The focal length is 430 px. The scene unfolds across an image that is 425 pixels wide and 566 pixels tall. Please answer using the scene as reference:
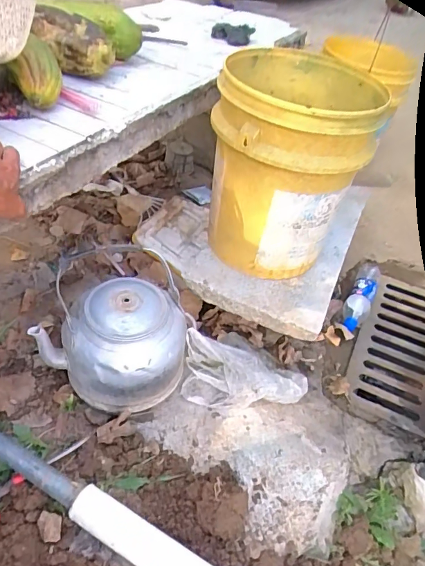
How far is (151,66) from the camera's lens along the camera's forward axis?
38.65 inches

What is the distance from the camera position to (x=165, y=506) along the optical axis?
0.694 meters

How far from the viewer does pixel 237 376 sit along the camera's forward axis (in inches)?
33.15

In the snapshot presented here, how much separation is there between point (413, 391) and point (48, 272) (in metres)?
0.919

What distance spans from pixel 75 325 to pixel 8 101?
40.6 centimetres

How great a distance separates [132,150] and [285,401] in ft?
1.899

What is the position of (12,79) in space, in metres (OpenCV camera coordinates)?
(-0.333, -0.338, 0.713)

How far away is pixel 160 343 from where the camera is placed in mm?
711

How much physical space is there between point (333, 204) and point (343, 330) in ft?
1.391

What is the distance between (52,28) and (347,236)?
0.814 metres

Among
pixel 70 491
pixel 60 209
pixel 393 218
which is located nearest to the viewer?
pixel 70 491

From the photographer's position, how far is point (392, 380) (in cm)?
104.6

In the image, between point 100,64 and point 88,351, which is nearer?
point 88,351

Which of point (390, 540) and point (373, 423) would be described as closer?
point (390, 540)

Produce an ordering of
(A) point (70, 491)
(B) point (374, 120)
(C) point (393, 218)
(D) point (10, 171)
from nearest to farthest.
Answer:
(D) point (10, 171), (A) point (70, 491), (B) point (374, 120), (C) point (393, 218)

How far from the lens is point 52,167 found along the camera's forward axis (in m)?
0.631

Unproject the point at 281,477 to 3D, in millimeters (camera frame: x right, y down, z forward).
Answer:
(121, 341, 752)

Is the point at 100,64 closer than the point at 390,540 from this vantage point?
No

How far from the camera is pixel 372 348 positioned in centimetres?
112.2

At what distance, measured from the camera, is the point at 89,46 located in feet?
3.044

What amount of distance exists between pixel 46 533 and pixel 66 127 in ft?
2.052

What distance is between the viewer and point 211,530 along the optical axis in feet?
2.181

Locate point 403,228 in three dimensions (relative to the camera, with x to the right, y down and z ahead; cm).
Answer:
(75.6, -21.5, 170.3)
